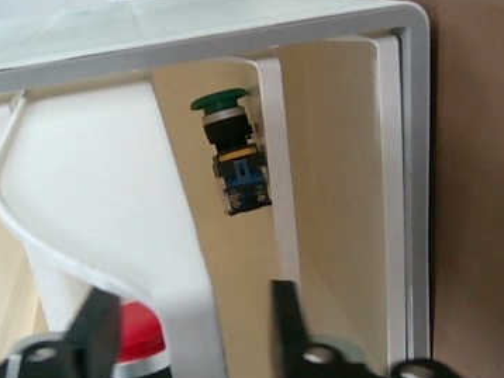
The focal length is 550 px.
Compared with the fingertips, the red cap at pixel (142, 333) sits off to the side by 1.7 centimetres to the left.
Compared with the fingertips, the green cap at pixel (217, 101) sits off to the side by 0.4 centimetres to the right.
From where the picture was taken, the red cap at pixel (142, 333) is about 17.8 centimetres away.
Counting only the direction the gripper points, the green cap at pixel (217, 101) is ahead of the jaw tips by 18.6 centimetres.
Measured in the wrist cam image, the green cap at pixel (217, 101)'s vertical distance from the end effector's aim line is 5.9 centimetres up.
